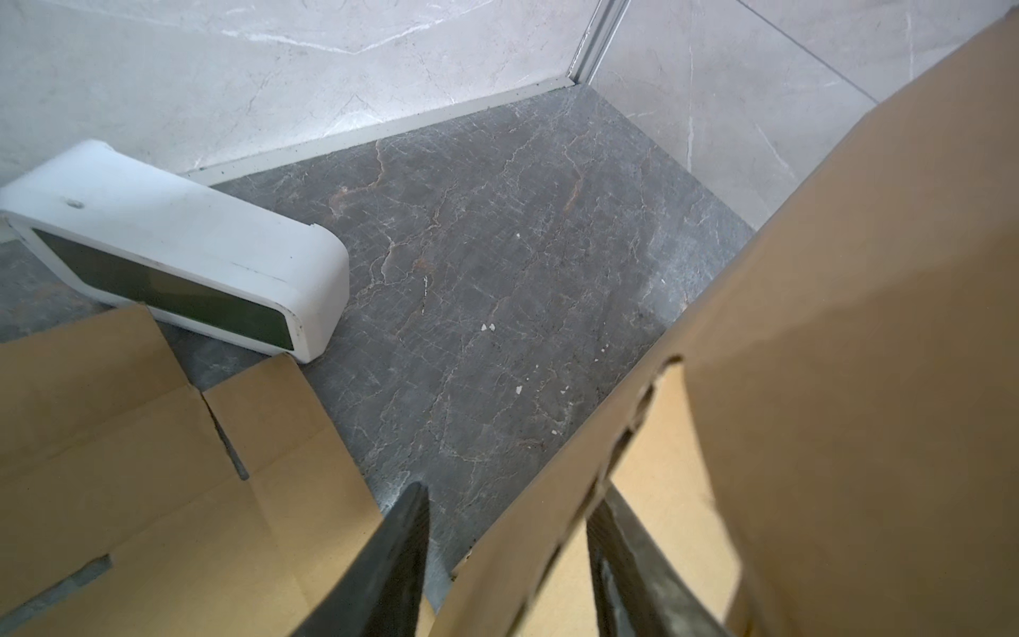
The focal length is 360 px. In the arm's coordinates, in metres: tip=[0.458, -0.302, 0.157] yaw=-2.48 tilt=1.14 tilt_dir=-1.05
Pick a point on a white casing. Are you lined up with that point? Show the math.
White casing: at (97, 197)
Spot straight below the gripper: (430, 553)
Error right in the picture ≈ -0.176 m
Error up in the picture ≈ 0.116 m
Picture right, in the arm's axes = (cos(yaw), sin(yaw)) = (cos(-2.48), sin(-2.48)) = (-0.789, -0.614)
Picture up, in the arm's axes = (-sin(yaw), cos(yaw)) = (0.614, -0.789)
Move = error right × picture right + error up × picture up = -0.176 × (-0.789, -0.614) + 0.116 × (0.614, -0.789) = (0.210, 0.017) m
Target = tip + move = (0.458, -0.302) + (0.210, 0.017) = (0.668, -0.285) m
Length of the move = √(0.210² + 0.017²) = 0.211 m
Lined up (within 0.02 m)? 0.211 ≥ 0.02, so no
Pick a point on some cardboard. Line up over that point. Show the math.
Cardboard: at (122, 481)
Spot straight below the gripper: (430, 553)
Error right in the picture ≈ -0.152 m
Error up in the picture ≈ 0.025 m
Picture right, in the arm's axes = (cos(yaw), sin(yaw)) = (cos(-2.48), sin(-2.48)) = (-0.789, -0.614)
Picture up, in the arm's axes = (-sin(yaw), cos(yaw)) = (0.614, -0.789)
Move = error right × picture right + error up × picture up = -0.152 × (-0.789, -0.614) + 0.025 × (0.614, -0.789) = (0.135, 0.074) m
Target = tip + move = (0.458, -0.302) + (0.135, 0.074) = (0.593, -0.228) m
Length of the move = √(0.135² + 0.074²) = 0.154 m
Lined up before the move (within 0.02 m)? 0.154 ≥ 0.02, so no
